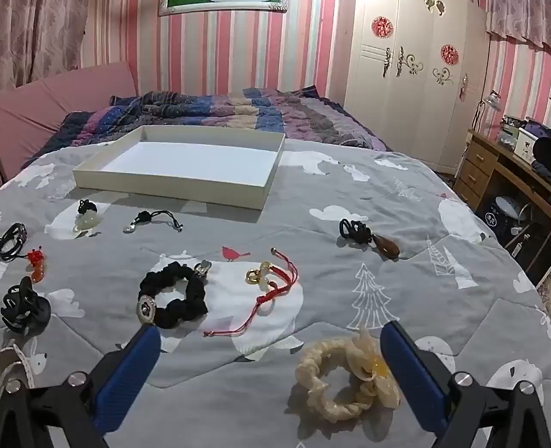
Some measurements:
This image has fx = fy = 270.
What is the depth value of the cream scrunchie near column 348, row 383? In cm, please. Estimated at 17.0 centimeters.
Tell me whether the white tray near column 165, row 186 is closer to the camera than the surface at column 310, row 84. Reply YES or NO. YES
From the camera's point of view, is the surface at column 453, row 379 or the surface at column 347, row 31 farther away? Probably the surface at column 347, row 31.
